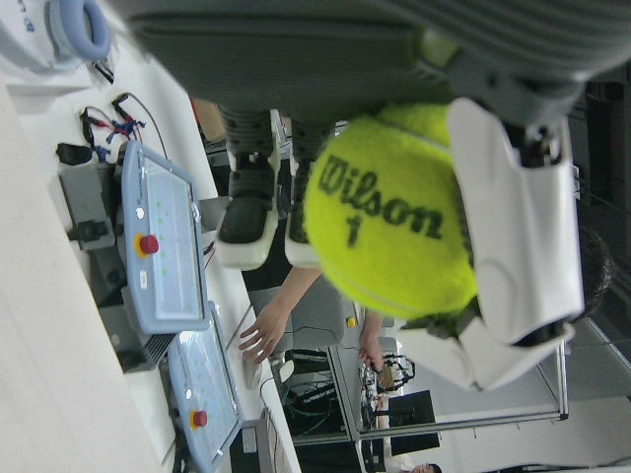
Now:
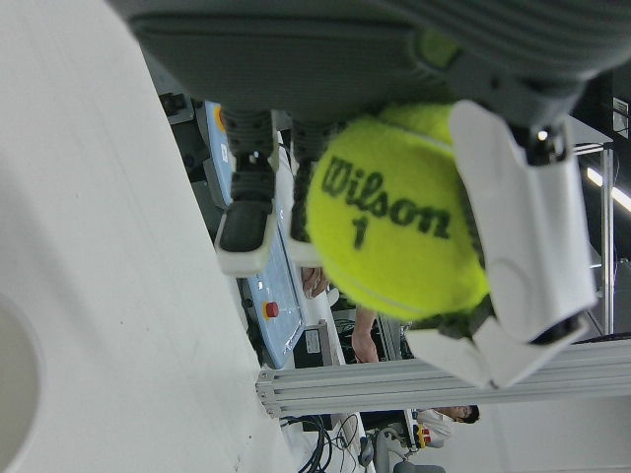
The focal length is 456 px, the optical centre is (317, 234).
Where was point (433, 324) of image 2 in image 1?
on the gripper
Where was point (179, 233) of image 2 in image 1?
[69, 401]
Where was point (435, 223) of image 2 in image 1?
moved
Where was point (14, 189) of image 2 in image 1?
out of view
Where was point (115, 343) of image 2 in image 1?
out of view
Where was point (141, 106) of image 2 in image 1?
[33, 281]
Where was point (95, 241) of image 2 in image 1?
out of view
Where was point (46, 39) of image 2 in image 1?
out of view
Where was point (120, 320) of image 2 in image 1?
out of view
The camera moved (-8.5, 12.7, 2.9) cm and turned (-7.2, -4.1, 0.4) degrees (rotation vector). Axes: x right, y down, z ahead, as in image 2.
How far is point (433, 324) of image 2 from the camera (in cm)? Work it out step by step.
Same point in image 1: it moves with the camera, so can't triangulate
Estimated depth ≈ 11.5 cm
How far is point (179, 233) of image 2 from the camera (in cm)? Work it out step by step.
Same point in image 1: (69, 401)
Lens distortion: small
Without the rotation = (69, 401) rotated by (7.2, 4.1, -0.4) degrees = (119, 336)
Disparity in y = 336 - 233 = 103 px
Pixels from centre = 336 - 234 = 102 px
Depth = (focal length × move down - pixels from centre × move ahead) / disparity = (456 × 12.7 - 102 × 2.9) / 103 = (5791.2 - 295.8) / 103 = 5495.4 / 103 = 53.4 cm
